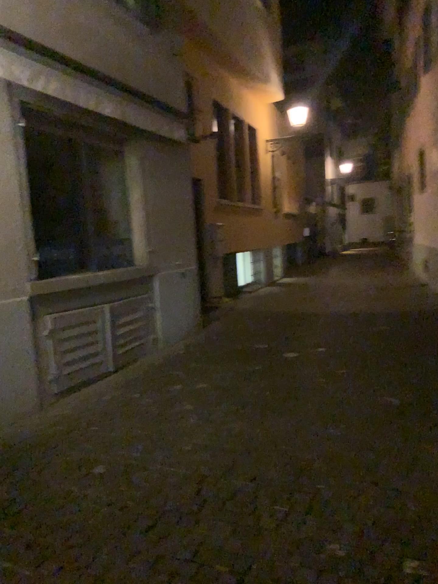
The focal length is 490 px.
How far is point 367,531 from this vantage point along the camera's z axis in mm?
2490

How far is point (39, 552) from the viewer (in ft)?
7.82

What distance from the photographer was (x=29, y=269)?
436 cm

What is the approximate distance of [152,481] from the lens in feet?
9.91

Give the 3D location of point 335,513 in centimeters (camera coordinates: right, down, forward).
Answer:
(64, 124, 266)

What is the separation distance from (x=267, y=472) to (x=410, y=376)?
2.30m

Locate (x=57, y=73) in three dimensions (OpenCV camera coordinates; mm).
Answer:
(-1426, -1884, 4305)

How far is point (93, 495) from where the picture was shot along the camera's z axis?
9.43 feet

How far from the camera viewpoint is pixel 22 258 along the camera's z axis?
4.22m

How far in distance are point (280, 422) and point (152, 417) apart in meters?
1.05

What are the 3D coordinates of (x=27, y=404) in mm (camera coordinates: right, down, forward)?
(-1641, 1018, 4184)

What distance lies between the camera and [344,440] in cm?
357

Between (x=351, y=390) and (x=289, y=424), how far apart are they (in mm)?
978

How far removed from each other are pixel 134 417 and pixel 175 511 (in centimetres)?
142

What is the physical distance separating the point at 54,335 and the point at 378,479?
3.11 metres

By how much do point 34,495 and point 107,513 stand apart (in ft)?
1.68

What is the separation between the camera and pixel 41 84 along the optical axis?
4137 millimetres

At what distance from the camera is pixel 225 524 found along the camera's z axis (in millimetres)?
2570
